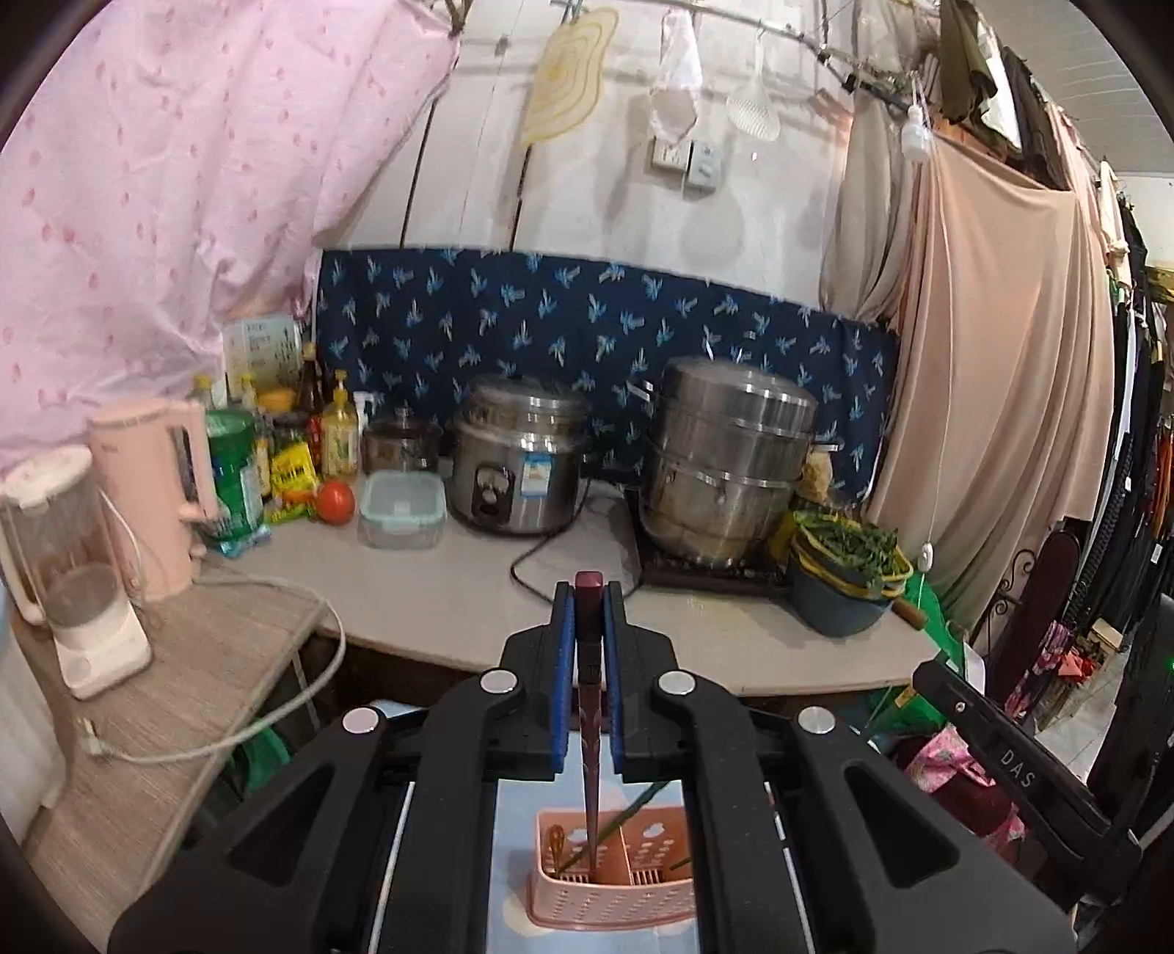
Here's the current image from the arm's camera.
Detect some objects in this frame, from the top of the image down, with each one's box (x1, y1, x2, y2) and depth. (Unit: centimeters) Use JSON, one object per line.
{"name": "stainless steel steamer pot", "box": [630, 357, 818, 567], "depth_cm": 65.6}
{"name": "yellow bottle", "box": [321, 371, 359, 484], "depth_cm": 81.9}
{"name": "yellow bottle", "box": [241, 372, 271, 499], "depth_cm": 63.1}
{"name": "silver rice cooker", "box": [447, 376, 590, 535], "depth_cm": 73.6}
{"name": "green can", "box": [206, 409, 263, 542], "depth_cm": 50.0}
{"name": "clear plastic container", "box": [359, 471, 446, 549], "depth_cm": 68.8}
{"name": "red tomato", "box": [315, 481, 356, 526], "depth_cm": 70.1}

